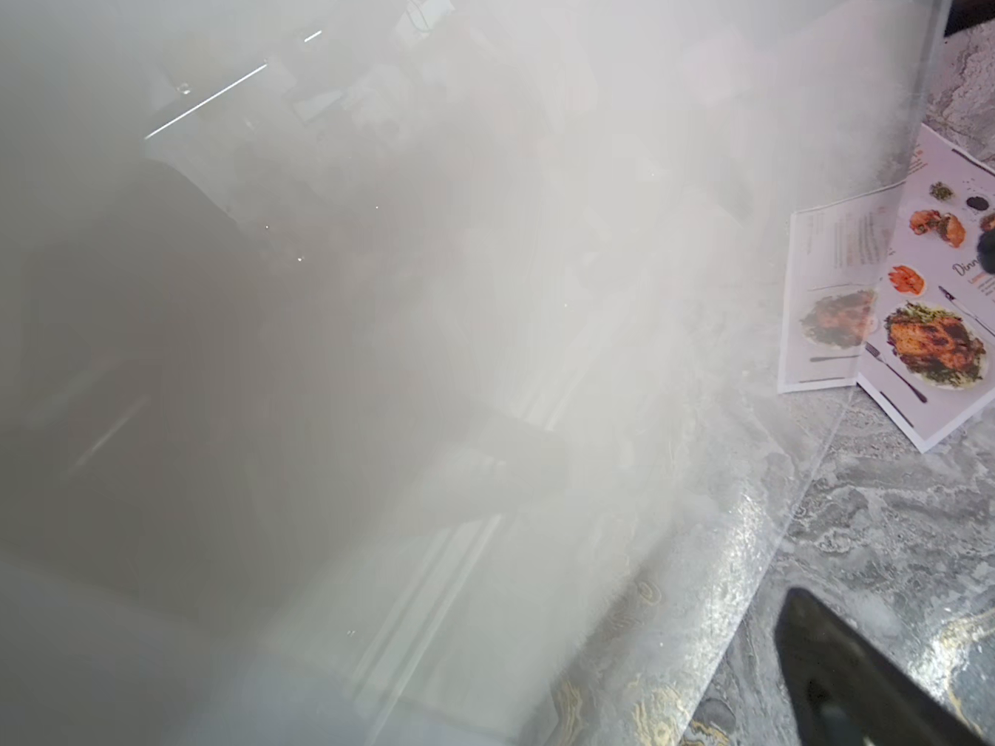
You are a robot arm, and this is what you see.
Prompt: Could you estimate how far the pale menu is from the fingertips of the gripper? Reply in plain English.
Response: Distance from the claw tips to the pale menu is estimated at 336 millimeters.

